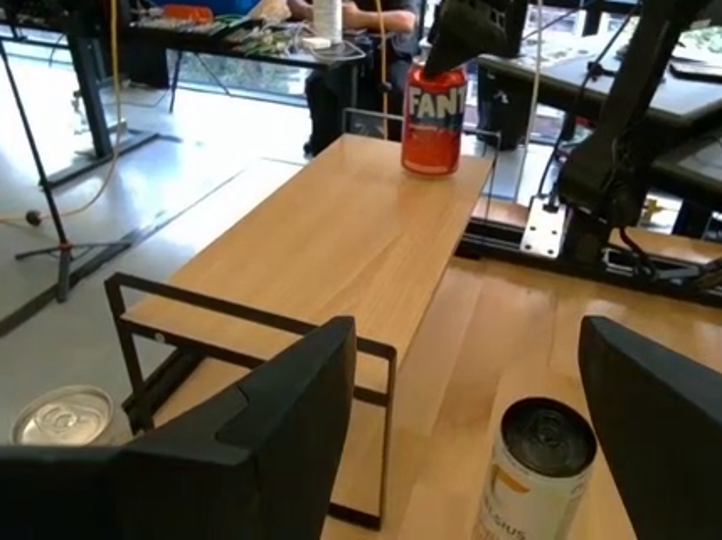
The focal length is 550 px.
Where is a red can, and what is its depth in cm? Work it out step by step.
Location: (435, 103)
Edge pixels: (405, 117), (462, 122)
Size in the image = √((462 - 405)² + (122 - 117)²) = 57 px
Physical size ≈ 6.1 cm
Distance = focal length × physical size / size in the image = 550 × 6.1 / 57 = 58.9 cm
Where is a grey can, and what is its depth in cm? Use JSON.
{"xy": [71, 416], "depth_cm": 33.0}
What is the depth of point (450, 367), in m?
0.564
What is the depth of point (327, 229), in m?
0.494
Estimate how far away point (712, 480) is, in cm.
6.5
